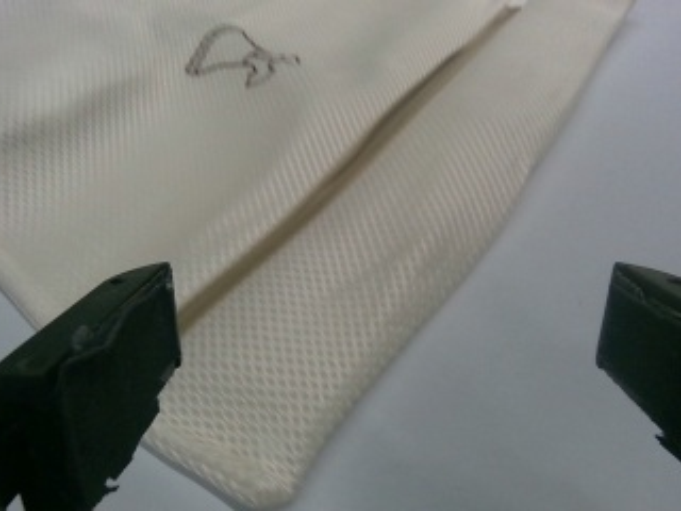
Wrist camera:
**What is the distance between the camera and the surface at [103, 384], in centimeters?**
6.8 centimeters.

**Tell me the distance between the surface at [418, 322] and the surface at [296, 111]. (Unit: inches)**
5.4 inches.

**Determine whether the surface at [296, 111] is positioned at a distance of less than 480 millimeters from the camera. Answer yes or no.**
Yes.

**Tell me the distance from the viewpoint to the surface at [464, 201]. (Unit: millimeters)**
204 millimeters.

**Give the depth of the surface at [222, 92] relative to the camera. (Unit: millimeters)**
272 millimeters.

